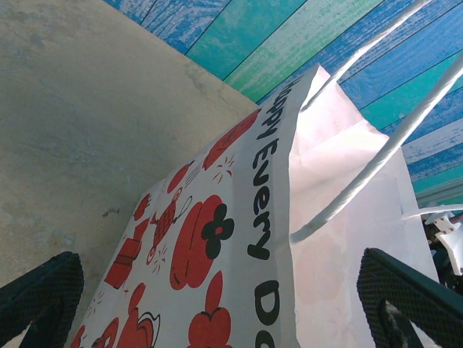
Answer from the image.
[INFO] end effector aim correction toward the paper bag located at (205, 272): 7 millimetres to the left; 45 millimetres down
